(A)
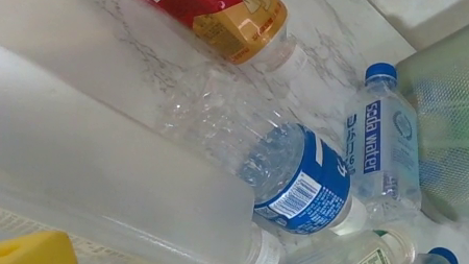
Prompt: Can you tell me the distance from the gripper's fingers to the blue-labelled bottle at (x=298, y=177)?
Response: 15 centimeters

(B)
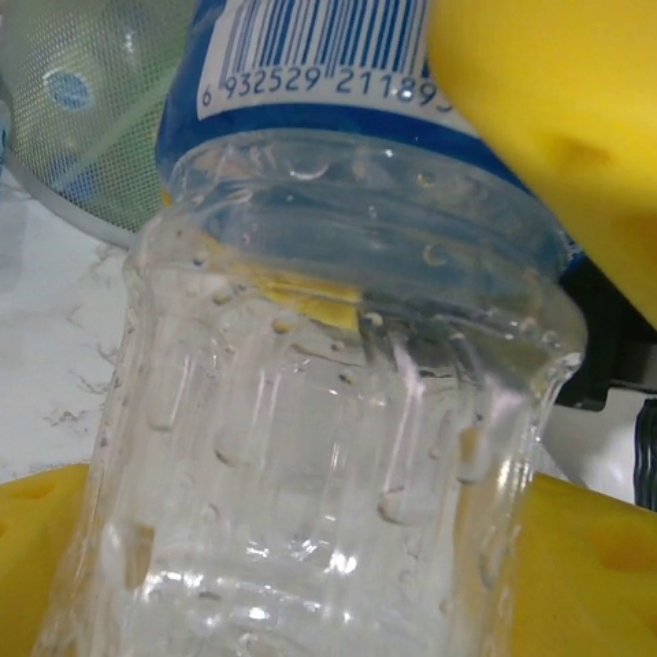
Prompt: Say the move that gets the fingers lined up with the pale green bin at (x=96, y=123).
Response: Left by 11 centimeters, up by 2 centimeters

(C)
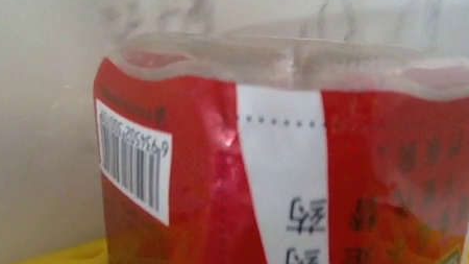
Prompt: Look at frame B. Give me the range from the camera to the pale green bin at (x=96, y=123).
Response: 31 centimeters

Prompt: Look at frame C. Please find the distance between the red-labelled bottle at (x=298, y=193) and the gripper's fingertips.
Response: 5 centimeters

